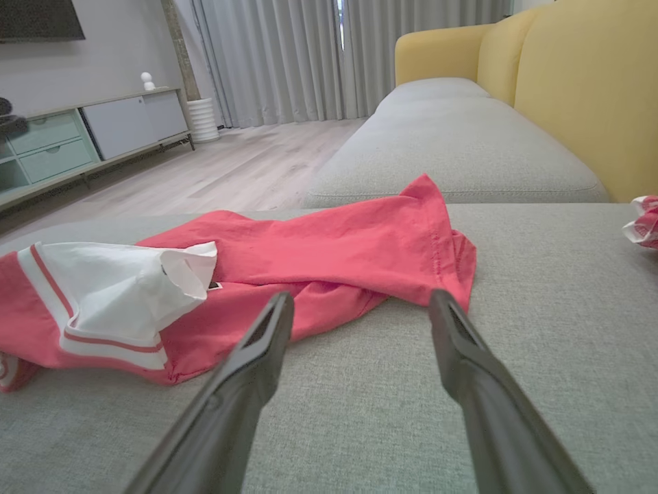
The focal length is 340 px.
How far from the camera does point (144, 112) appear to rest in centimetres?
253.4

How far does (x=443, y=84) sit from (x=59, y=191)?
2499 millimetres

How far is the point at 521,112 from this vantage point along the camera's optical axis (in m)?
1.214

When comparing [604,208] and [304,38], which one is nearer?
[604,208]

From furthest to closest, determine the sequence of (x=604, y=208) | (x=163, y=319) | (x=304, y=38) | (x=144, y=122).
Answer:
(x=304, y=38), (x=144, y=122), (x=604, y=208), (x=163, y=319)

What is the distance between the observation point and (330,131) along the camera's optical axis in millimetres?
3053

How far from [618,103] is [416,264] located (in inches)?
23.21

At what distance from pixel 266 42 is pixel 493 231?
12.570ft

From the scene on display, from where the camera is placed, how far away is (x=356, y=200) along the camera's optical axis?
2.010 feet

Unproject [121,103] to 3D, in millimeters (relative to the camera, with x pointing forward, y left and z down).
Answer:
(2350, 1346, -932)

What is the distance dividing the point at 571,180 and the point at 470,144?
0.710 feet

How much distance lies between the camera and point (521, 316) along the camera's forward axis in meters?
0.214

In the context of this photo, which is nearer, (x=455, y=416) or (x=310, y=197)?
(x=455, y=416)

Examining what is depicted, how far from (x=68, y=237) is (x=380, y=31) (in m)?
3.446

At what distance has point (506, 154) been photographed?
622mm

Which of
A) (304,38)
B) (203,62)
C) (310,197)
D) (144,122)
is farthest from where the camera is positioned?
(203,62)

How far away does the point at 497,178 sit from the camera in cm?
55.9

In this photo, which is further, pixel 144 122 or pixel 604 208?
pixel 144 122

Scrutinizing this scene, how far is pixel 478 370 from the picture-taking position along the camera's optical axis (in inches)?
3.15

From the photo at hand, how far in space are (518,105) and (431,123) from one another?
2.030ft

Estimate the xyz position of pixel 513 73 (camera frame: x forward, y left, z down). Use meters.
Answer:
(1.376, -0.759, -0.716)

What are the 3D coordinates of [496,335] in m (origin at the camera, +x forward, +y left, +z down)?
(0.203, -0.107, 0.056)

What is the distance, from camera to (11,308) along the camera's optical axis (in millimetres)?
224
